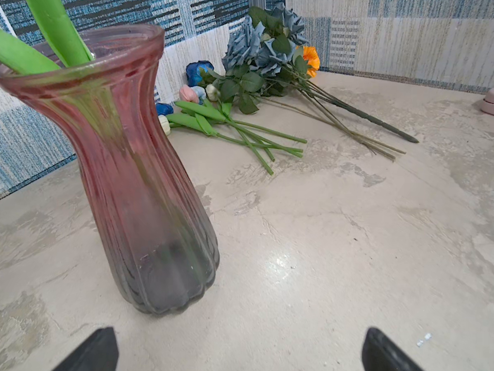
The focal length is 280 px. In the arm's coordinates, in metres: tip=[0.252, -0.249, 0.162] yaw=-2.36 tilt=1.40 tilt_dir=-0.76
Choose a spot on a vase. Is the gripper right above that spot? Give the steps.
Vase: pixel (96, 96)
Where the gripper would land: below the image
Gap right in the image ≈ -0.065 m
Gap up in the image ≈ 0.099 m
Image right, in the arm's axes = (cos(yaw), sin(yaw)) = (cos(-2.36), sin(-2.36)) = (-0.710, -0.704)
Image up, in the arm's axes = (-sin(yaw), cos(yaw)) = (0.704, -0.710)
Move = gap right × image right + gap up × image up = -0.065 × (-0.710, -0.704) + 0.099 × (0.704, -0.710) = (0.116, -0.025) m
Goal = tip + move = (0.252, -0.249) + (0.116, -0.025) = (0.368, -0.274) m
Length of the move = √(0.116² + (-0.025)²) = 0.119 m
Lined up (within 0.02 m)? 0.119 ≥ 0.02, so no
